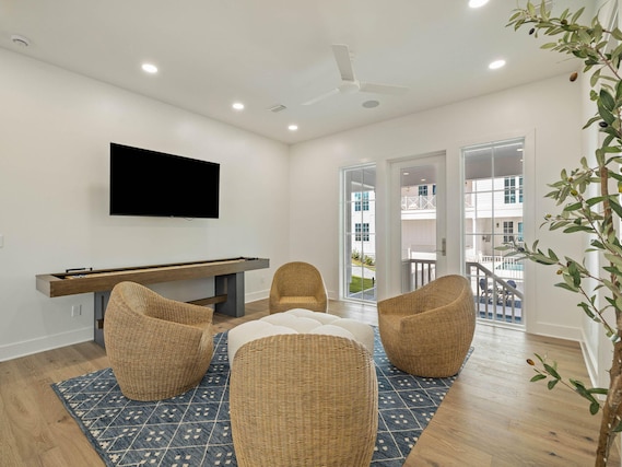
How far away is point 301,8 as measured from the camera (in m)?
2.45

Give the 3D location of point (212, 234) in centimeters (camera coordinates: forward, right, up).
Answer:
(466, -149, -2)

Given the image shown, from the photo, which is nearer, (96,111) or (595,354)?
(595,354)

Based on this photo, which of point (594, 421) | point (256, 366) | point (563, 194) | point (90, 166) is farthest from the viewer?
point (90, 166)

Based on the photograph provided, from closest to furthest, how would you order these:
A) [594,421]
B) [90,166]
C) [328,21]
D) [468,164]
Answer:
[594,421] → [328,21] → [90,166] → [468,164]

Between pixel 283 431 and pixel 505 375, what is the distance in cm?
224

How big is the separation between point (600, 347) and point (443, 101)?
3168 mm

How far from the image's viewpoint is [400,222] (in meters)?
4.80

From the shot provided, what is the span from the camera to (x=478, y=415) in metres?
2.11

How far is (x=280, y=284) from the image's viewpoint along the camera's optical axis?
387 cm

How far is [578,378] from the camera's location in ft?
8.67

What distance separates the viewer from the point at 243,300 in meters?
4.41

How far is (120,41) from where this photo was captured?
277 centimetres

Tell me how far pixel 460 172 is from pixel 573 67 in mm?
1476

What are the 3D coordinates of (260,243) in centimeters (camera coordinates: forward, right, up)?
(543, -88, -17)

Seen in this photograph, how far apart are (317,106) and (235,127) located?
1.49m

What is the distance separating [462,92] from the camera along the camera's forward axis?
13.0ft

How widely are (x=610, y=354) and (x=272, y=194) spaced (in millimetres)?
4668

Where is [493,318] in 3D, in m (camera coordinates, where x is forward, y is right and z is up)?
(4.19, 2.36, -1.11)

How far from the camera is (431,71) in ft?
11.3

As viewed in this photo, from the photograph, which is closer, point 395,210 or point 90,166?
point 90,166

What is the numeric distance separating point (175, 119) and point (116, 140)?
0.87m

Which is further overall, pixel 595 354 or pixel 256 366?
pixel 595 354
